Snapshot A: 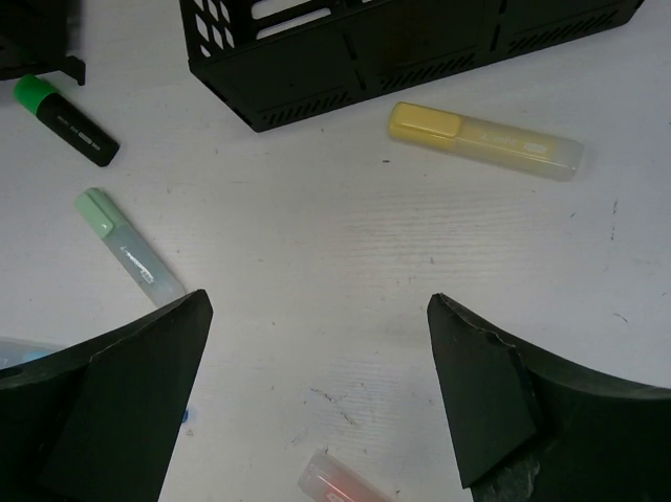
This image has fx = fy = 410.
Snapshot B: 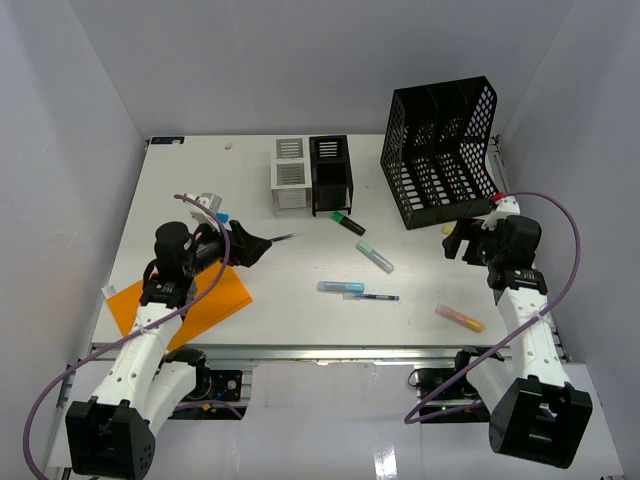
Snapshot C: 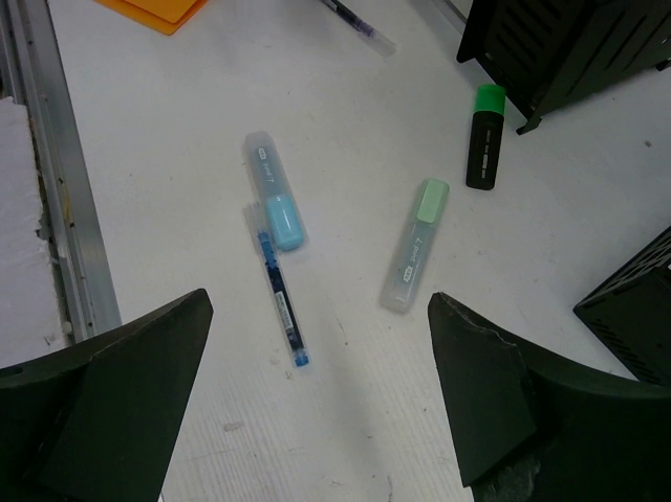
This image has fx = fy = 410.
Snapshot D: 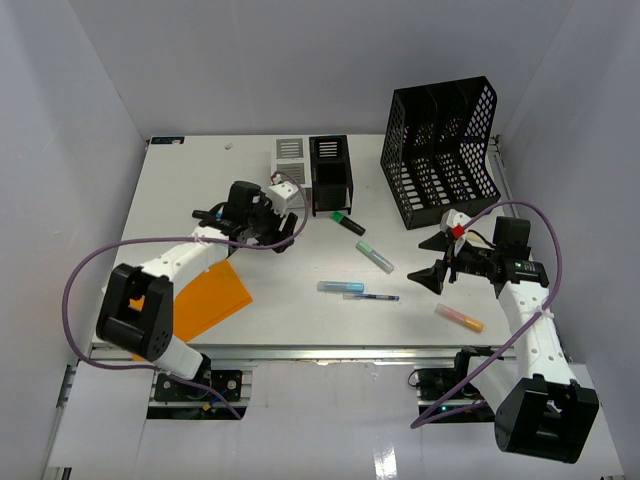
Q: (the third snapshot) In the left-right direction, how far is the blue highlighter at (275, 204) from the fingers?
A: 1.7 inches to the left
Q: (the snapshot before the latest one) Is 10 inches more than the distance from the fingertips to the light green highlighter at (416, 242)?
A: yes
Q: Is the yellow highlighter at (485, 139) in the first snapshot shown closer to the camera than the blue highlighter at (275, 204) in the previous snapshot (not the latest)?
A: yes
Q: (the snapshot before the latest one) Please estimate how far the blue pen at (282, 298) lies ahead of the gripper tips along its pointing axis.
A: about 3.6 inches
